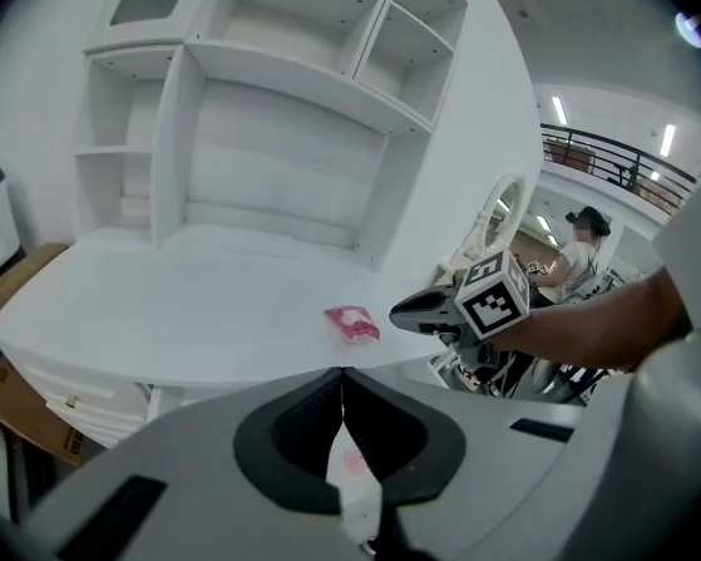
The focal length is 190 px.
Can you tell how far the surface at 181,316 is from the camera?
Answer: 24.9 cm
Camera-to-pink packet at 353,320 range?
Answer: 35.4 cm
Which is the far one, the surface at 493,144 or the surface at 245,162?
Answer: the surface at 493,144
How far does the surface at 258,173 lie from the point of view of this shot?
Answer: 56.6 cm
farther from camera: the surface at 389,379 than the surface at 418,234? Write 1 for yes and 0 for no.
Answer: 0
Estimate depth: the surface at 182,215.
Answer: 48.7 cm
